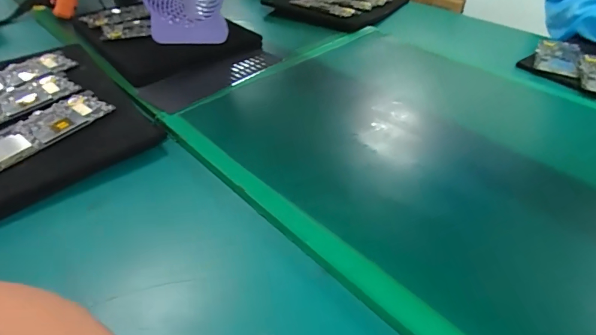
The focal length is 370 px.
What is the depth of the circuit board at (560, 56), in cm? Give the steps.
Edges: (534, 54), (579, 61)
True size: about 8.6 cm
Size in the image = sqrt((579 - 534)^2 + (61 - 54)^2) = 46 px
Distance = focal length * true size / size in the image = 370 * 8.6 / 46 = 69.2 cm
